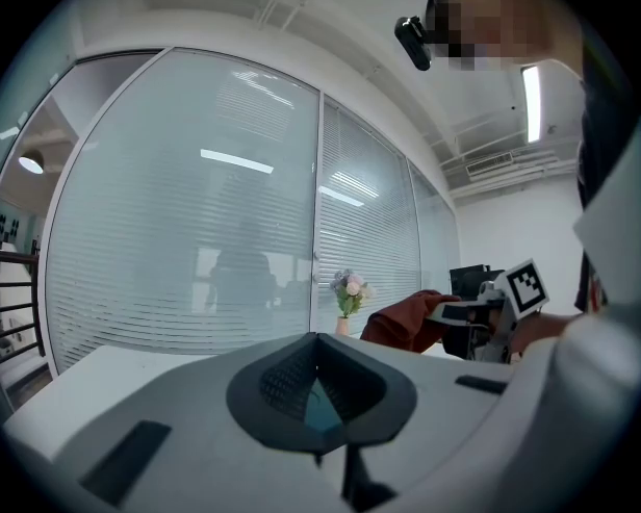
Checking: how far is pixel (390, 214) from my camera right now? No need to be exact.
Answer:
1.07 m from the camera.
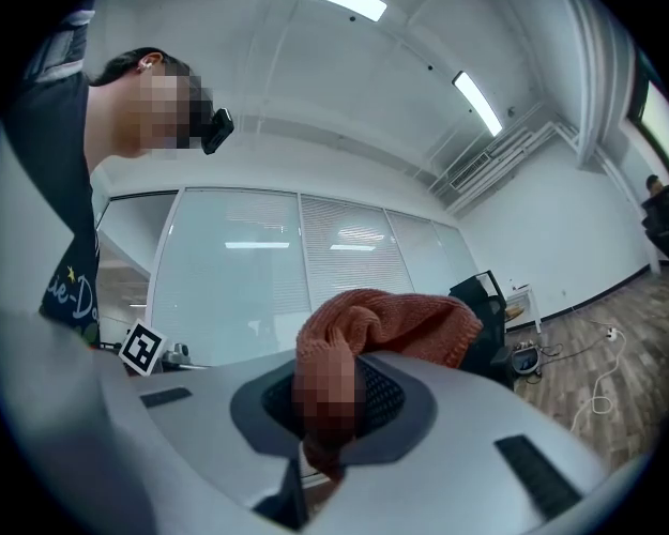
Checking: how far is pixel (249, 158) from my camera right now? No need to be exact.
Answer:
1.49 m from the camera.
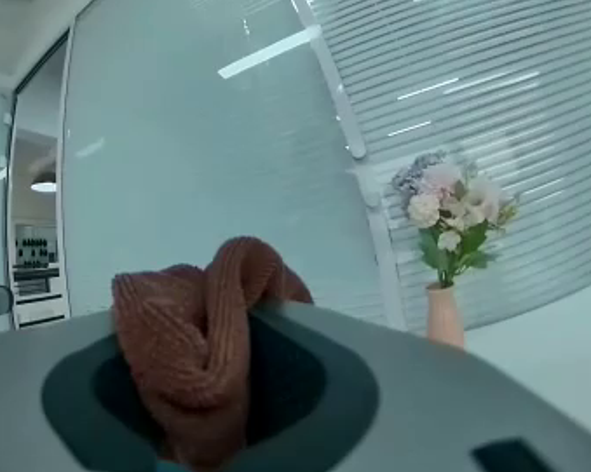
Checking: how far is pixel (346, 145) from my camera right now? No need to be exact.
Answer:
0.54 m from the camera.
